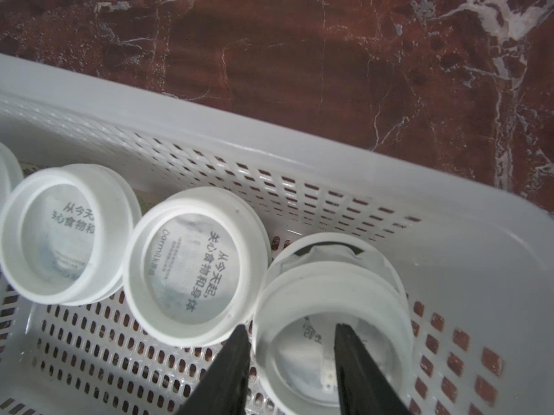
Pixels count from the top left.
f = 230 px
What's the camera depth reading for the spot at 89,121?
0.115m

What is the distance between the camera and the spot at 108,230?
0.121m

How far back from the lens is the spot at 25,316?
0.221m

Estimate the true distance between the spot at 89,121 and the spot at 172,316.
0.095m

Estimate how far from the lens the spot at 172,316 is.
0.116m

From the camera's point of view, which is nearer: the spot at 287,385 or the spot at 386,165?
the spot at 386,165

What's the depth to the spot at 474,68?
0.166m

